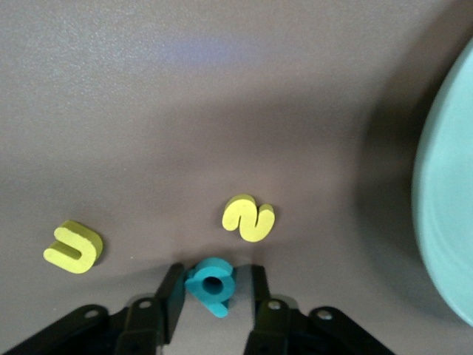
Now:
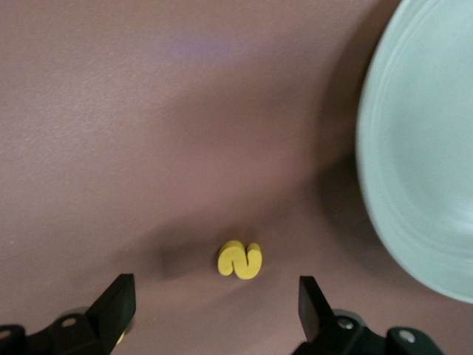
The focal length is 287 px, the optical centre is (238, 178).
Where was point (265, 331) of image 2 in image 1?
[248, 304]
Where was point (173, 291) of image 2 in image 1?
[163, 232]
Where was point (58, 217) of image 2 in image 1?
[58, 108]
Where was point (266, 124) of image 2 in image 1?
[327, 72]
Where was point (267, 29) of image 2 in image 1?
out of view
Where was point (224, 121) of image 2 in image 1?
[282, 53]
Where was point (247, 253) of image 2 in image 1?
[259, 212]
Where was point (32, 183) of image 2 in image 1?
[40, 58]
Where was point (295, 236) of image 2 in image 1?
[316, 210]
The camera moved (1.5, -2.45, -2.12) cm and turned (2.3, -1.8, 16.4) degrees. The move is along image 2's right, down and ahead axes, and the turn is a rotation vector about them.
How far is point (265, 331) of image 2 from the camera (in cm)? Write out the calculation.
In image 1: (248, 304)
Lens distortion: small
Without the rotation = (248, 304) rotated by (-2.3, 1.8, -16.4) degrees = (295, 309)
Disparity in x = 295 - 265 = 30 px
Pixels from centre = 295 - 238 = 57 px
Depth = (focal length · move right - pixels from centre · move ahead) / disparity = (287 · 1.5 - 57 · (-2.12)) / 30 = (430.5 - (-120.84)) / 30 = 551.34 / 30 = 18.4 cm
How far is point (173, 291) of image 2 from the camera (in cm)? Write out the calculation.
In image 1: (163, 232)
Lens distortion: small
Without the rotation = (163, 232) rotated by (-2.3, 1.8, -16.4) degrees = (192, 261)
Disparity in y = 261 - 291 = -30 px
Pixels from centre = 261 - 178 = 83 px
Depth = (focal length · move down - pixels from centre · move ahead) / disparity = (287 · (-2.45) - 83 · (-2.12)) / (-30) = (-703.15 - (-175.96)) / (-30) = -527.19 / (-30) = 17.6 cm
